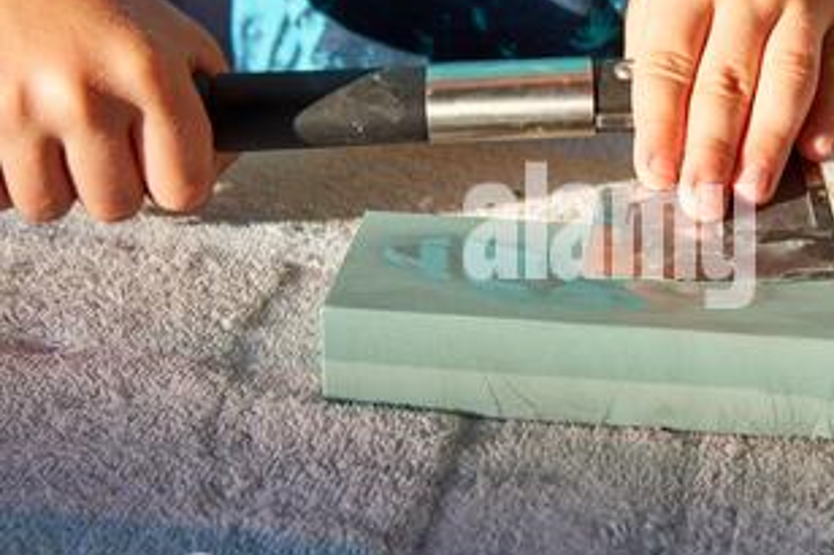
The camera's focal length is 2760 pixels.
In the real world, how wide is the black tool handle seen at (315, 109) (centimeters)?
2.1 cm
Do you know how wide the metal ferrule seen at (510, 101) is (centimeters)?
2.2 cm
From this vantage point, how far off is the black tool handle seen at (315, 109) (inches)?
30.9 in
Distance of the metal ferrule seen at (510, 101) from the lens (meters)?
0.772 m
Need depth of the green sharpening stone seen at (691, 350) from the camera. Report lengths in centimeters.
72.2 cm
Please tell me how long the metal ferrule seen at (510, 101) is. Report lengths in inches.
1.8 in
